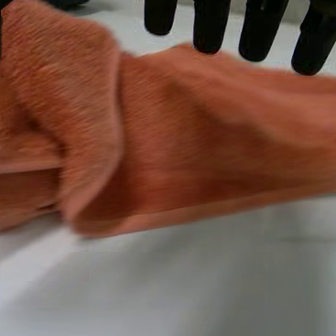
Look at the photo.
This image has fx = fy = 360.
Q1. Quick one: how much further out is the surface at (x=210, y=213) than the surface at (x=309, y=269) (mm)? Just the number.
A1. 32

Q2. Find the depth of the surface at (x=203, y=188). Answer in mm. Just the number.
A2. 219

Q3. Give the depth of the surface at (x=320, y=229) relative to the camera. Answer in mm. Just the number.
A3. 200

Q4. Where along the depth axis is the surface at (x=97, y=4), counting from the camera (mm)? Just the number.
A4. 688

